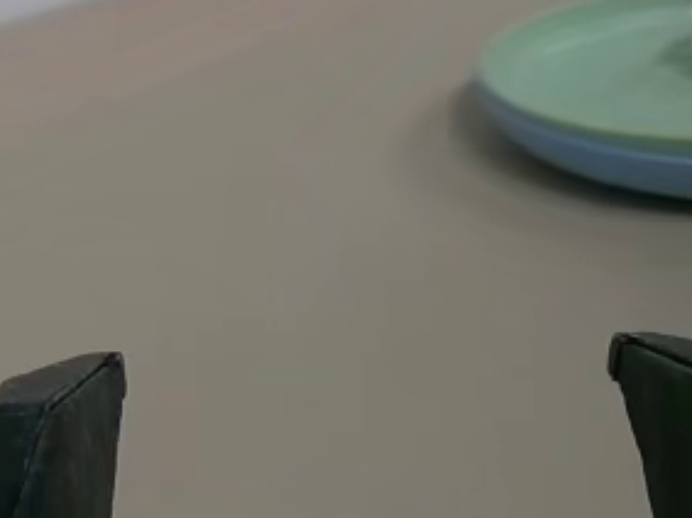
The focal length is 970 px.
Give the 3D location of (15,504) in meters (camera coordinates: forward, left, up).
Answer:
(0.066, 0.023, -0.017)

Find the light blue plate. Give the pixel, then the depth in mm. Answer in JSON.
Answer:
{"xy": [666, 164], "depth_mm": 334}

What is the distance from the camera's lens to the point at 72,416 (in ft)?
0.253

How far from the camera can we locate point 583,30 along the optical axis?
1.536 feet

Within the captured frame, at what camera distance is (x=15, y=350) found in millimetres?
297

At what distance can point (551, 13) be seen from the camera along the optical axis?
0.457 meters

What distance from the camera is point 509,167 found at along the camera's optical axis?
382 millimetres

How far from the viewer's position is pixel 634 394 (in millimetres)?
102

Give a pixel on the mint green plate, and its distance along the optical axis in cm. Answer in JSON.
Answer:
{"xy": [641, 74], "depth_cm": 43.4}

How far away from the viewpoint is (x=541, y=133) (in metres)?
0.363

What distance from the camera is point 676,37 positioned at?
0.467 meters

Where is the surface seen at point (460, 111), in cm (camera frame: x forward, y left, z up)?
(43.2, -5.0, 6.5)
